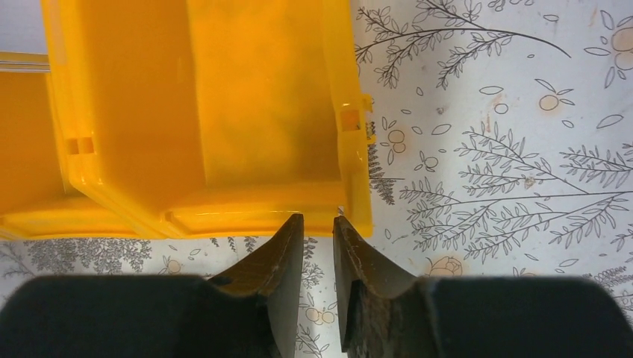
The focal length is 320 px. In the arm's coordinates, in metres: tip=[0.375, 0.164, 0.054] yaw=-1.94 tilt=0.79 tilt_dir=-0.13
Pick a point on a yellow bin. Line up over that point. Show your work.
Yellow bin: at (212, 106)
Spot straight below the gripper: (323, 217)
Gap right in the picture: about -0.080 m
Gap up in the picture: about 0.061 m
Picture right, in the arm's axes = (cos(yaw), sin(yaw)) = (cos(-1.94), sin(-1.94)) = (-0.361, -0.933)
Picture up, in the arm's axes = (-sin(yaw), cos(yaw)) = (0.933, -0.361)
Move = gap right * picture right + gap up * picture up = -0.080 * (-0.361, -0.933) + 0.061 * (0.933, -0.361) = (0.086, 0.053) m
Target = tip + move = (0.375, 0.164) + (0.086, 0.053) = (0.461, 0.217) m
Distance to move = sqrt(0.086^2 + 0.053^2) = 0.101 m
Lined up before the move (within 0.02 m)? 0.101 >= 0.02, so no
